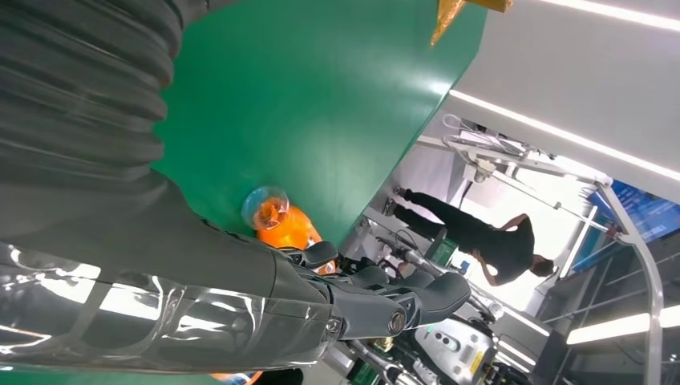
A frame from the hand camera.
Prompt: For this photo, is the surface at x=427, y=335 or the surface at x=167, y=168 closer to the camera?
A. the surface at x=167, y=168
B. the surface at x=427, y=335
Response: A.

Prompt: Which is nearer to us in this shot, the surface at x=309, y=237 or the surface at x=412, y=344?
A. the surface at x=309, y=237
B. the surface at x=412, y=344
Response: A.

